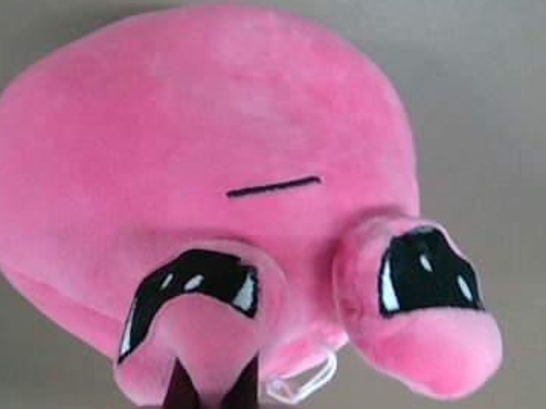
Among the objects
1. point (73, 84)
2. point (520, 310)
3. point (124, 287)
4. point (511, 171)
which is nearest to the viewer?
point (124, 287)

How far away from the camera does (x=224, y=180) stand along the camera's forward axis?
211 millimetres

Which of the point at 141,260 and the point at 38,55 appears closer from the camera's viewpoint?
the point at 141,260

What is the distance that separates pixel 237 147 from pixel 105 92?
0.062m

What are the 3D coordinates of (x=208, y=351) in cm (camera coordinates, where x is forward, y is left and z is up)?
(14.5, 1.6, -3.5)

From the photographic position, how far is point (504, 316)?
1.339ft

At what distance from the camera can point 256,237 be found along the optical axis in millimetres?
194

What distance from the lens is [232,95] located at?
0.742 ft

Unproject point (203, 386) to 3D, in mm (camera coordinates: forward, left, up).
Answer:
(141, 16, -43)

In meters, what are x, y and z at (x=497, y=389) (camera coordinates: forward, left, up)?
(0.427, -0.158, -0.130)

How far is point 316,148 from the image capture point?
21.2 cm

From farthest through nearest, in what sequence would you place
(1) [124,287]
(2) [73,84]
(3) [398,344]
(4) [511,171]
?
1. (4) [511,171]
2. (2) [73,84]
3. (1) [124,287]
4. (3) [398,344]

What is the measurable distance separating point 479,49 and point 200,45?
18.9 centimetres

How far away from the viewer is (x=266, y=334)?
159mm

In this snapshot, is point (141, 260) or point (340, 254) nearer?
point (340, 254)

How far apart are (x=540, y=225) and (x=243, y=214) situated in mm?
262

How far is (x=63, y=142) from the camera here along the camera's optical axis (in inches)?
9.20

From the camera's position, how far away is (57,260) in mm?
229

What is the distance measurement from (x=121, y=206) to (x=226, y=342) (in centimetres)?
9.2

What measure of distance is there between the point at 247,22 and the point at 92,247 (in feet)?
0.427

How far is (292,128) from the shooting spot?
217 millimetres

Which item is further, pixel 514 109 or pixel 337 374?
pixel 337 374

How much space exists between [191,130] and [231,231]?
0.047 meters
